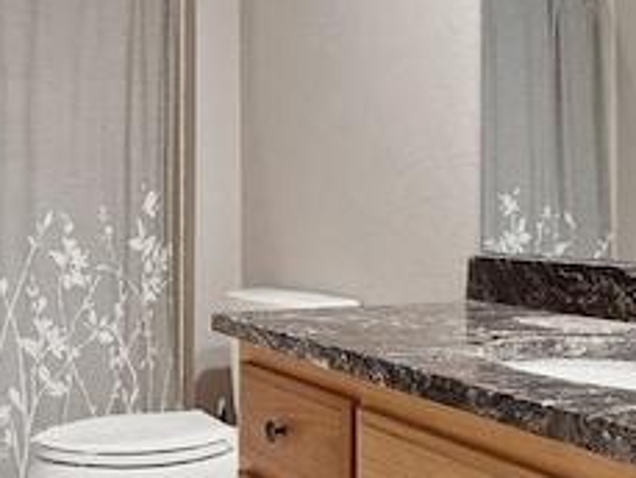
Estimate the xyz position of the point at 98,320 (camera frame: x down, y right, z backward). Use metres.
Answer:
(0.24, -0.65, -2.48)

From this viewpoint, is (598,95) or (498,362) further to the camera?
(598,95)

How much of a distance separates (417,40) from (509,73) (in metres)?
0.29

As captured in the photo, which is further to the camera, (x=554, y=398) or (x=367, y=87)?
(x=367, y=87)

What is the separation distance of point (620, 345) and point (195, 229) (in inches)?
62.7

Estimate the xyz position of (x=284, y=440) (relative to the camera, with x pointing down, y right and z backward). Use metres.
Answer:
(0.29, -0.05, -1.24)

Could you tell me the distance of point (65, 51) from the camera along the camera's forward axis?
243 centimetres

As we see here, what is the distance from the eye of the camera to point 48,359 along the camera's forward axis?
7.93 feet

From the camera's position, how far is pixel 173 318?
2604mm

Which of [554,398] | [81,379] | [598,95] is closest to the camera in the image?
[554,398]

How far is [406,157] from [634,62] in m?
0.61

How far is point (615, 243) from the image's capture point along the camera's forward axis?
4.94ft

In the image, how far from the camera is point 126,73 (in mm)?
2513

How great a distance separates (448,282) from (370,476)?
88cm

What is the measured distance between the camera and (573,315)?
1.51 metres

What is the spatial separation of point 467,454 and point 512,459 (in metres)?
0.06

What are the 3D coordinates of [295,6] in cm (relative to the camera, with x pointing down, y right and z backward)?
(-64, -7, -239)

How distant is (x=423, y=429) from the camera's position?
96cm

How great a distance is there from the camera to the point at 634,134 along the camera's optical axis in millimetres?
1504

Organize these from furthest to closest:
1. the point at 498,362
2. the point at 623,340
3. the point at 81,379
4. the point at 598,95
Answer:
the point at 81,379 → the point at 598,95 → the point at 623,340 → the point at 498,362

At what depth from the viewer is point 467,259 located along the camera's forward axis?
1.81 meters

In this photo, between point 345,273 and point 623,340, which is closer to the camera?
point 623,340

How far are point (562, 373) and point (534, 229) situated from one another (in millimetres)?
632
